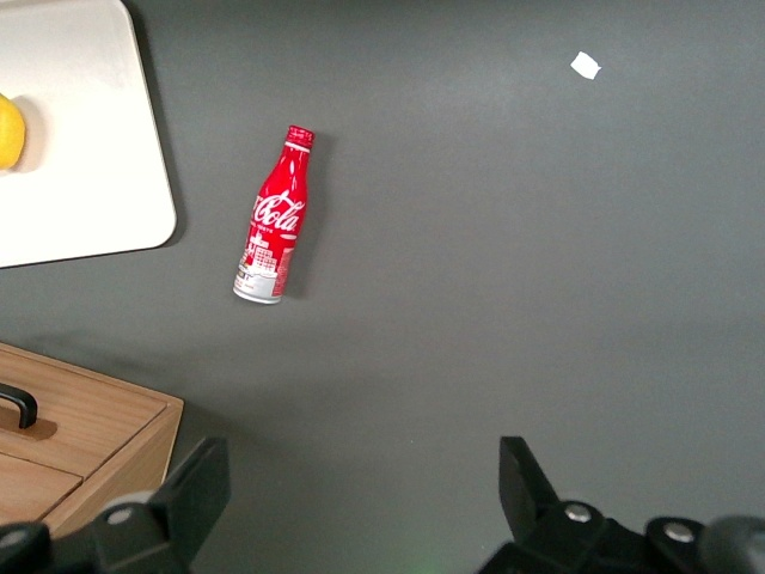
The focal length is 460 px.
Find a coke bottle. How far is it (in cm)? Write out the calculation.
Location: (282, 197)
Endpoints: (254, 300), (302, 128)
Size in pixels = √((302 − 254)² + (300 − 128)²) = 179 px
Physical size ≈ 18.4 cm
Depth = focal length × physical size / size in pixels = 460 × 18.4 / 179 = 47.3 cm
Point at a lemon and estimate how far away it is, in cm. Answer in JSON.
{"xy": [12, 122], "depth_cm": 47.6}
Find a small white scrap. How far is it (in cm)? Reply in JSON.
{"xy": [588, 68], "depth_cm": 48.2}
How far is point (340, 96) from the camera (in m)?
0.491
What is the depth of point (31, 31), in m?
0.481
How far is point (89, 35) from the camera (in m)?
0.480
